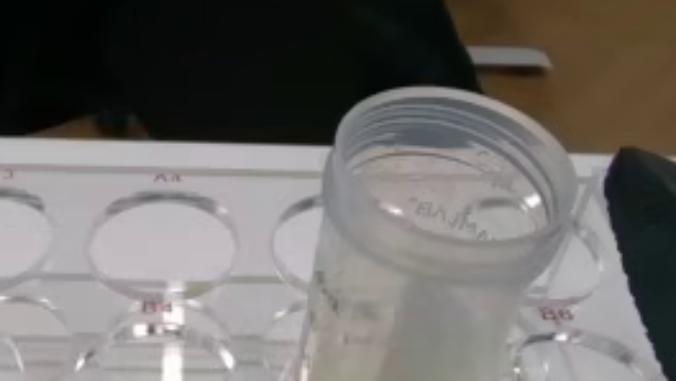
- What distance is there between pixel x=569, y=49 and pixel x=72, y=308 in m? Just the number.
= 1.70
- which of pixel x=505, y=31 and pixel x=72, y=308 does the camera see from farther away
= pixel x=505, y=31
- I want to know how far pixel x=569, y=57 is from the camera. [m] Just the number.
= 1.79
- What depth does the camera see pixel x=562, y=106 at in m? Just the number.
= 1.64
- Camera-to-pixel x=569, y=49 range in m? Just the number.
= 1.80
- distance camera pixel x=39, y=349
[m] Just the number.
= 0.22
- Could you estimate how far pixel x=574, y=136 is from the camera in m? Just the number.
= 1.58
- How far is it from pixel x=574, y=136 over to pixel x=505, y=31 in m? Just the number.
= 0.36
